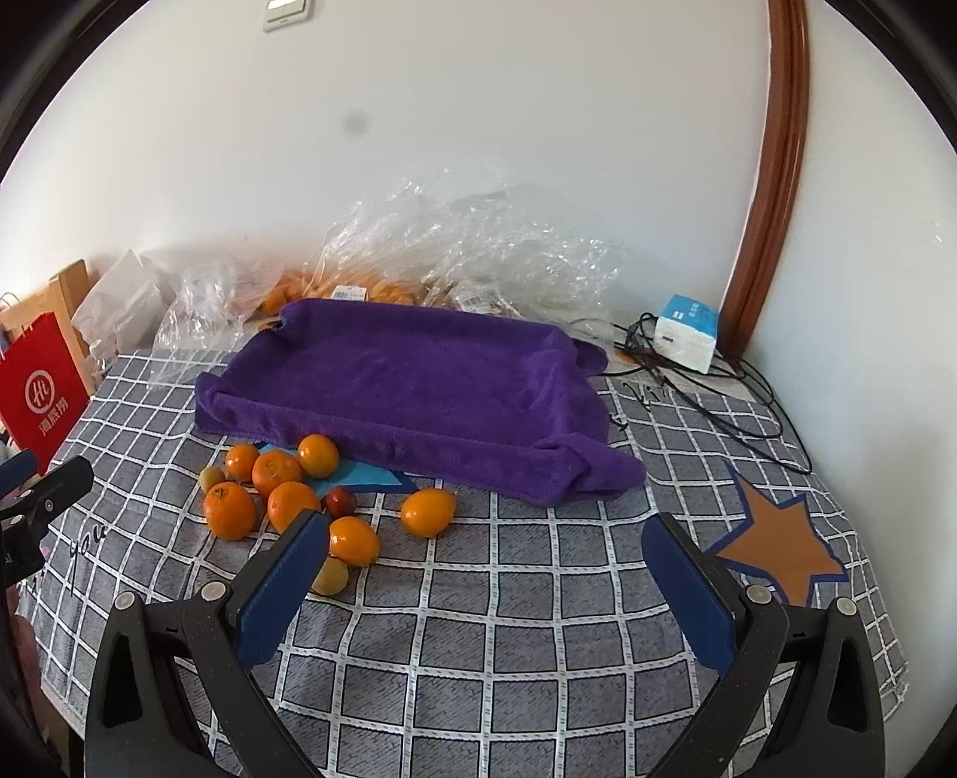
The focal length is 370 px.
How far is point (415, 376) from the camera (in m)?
0.370
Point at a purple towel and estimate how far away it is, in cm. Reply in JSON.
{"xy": [466, 398], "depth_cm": 35.1}
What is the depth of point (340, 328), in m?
0.418
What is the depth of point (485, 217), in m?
0.467
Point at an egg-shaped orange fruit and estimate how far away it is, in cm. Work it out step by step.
Position in the image: (426, 511)
Opposite edges: (400, 509), (452, 516)
Apparent span = sqrt((452 - 400)^2 + (516 - 509)^2) = 52 px
Actual span ≈ 3.5 cm
Depth = focal length * actual span / apparent span = 370 * 3.5 / 52 = 24.9 cm
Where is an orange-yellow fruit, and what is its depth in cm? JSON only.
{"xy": [353, 541], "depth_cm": 20.8}
